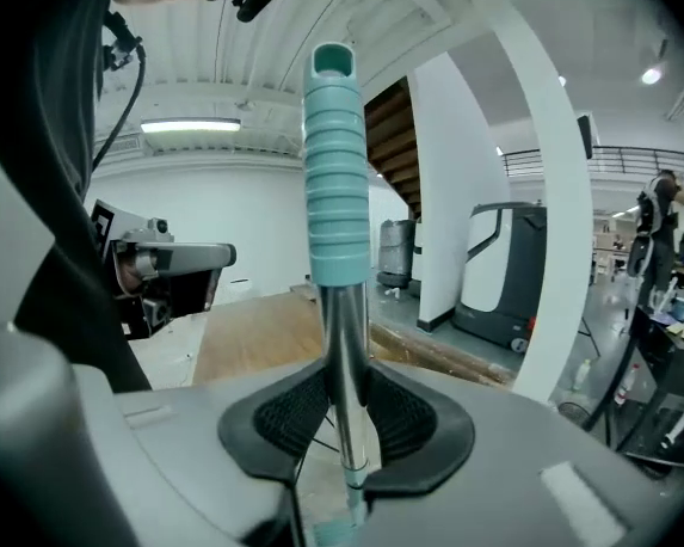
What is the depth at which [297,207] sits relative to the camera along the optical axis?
336.0 centimetres

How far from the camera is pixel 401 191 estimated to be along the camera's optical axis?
2.910 metres

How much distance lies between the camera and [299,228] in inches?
135.76

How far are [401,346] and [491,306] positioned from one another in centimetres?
76.8

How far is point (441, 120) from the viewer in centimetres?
117.9

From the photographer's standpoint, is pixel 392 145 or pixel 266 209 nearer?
pixel 392 145

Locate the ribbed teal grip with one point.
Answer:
(334, 174)

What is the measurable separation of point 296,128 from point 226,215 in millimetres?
1812

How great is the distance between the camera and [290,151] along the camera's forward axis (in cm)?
288.6

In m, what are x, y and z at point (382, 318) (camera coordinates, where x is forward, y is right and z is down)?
(1.762, 0.408, 0.454)

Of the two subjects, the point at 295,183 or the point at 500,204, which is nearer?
the point at 500,204

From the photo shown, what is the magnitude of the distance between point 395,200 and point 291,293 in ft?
14.229

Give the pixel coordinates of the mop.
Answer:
(344, 330)

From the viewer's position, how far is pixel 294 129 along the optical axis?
88.68 inches

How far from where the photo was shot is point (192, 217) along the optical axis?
2.406 metres

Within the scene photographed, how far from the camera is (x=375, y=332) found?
1.688 meters

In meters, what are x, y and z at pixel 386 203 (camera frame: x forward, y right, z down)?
(4.409, 1.142, -1.823)

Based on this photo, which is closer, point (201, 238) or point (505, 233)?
point (505, 233)

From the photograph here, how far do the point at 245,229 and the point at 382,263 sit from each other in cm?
243.1
